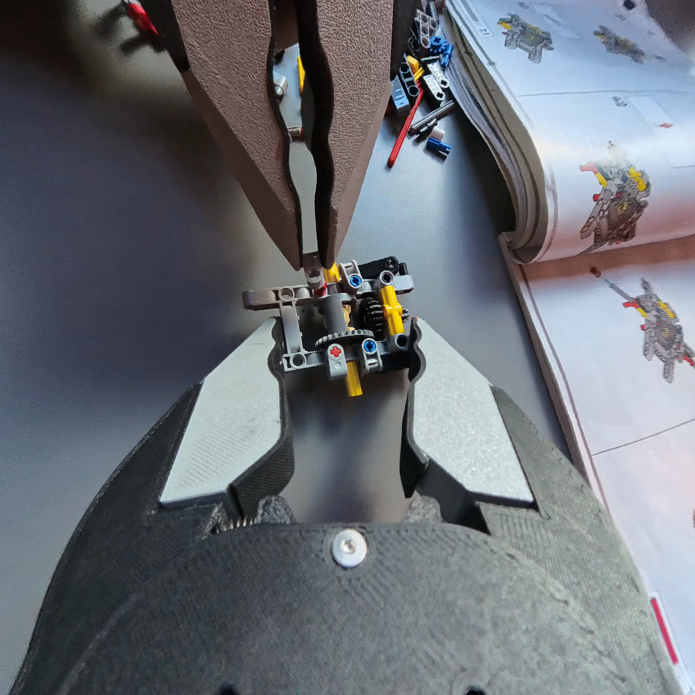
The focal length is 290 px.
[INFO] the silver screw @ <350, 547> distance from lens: 5.2 centimeters
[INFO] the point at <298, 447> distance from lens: 14.3 centimeters
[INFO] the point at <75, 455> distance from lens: 12.7 centimeters
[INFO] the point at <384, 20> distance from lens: 8.6 centimeters
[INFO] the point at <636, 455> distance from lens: 16.8 centimeters
